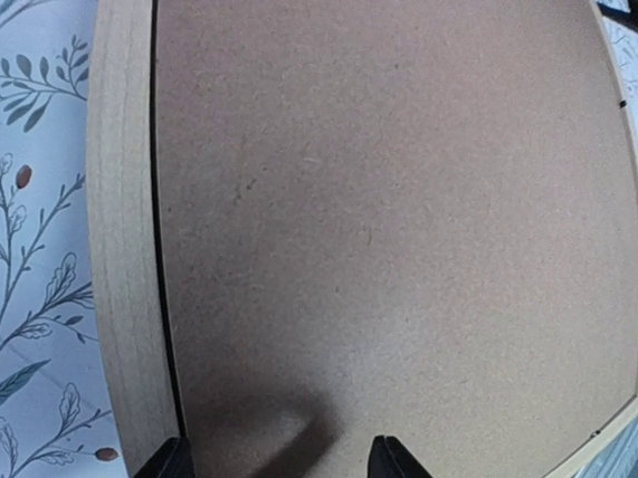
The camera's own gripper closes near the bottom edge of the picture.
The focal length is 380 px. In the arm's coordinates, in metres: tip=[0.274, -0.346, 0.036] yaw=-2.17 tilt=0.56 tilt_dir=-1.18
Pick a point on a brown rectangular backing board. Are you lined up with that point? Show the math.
Brown rectangular backing board: at (398, 190)
Spot straight below the gripper: (262, 426)
Error right in the image ≈ 0.049 m
Error up in the image ≈ 0.077 m
Image right, in the arm's axes = (cos(yaw), sin(yaw)) = (cos(-2.17), sin(-2.17)) = (-0.564, -0.826)
Image up, in the arm's axes = (-sin(yaw), cos(yaw)) = (0.826, -0.564)
Move = error right × image right + error up × image up = 0.049 × (-0.564, -0.826) + 0.077 × (0.826, -0.564) = (0.036, -0.084) m
Goal = tip + move = (0.274, -0.346) + (0.036, -0.084) = (0.310, -0.430) m
Distance to move = √(0.036² + (-0.084)²) = 0.091 m
Lined up (within 0.02 m)? 0.091 ≥ 0.02, so no
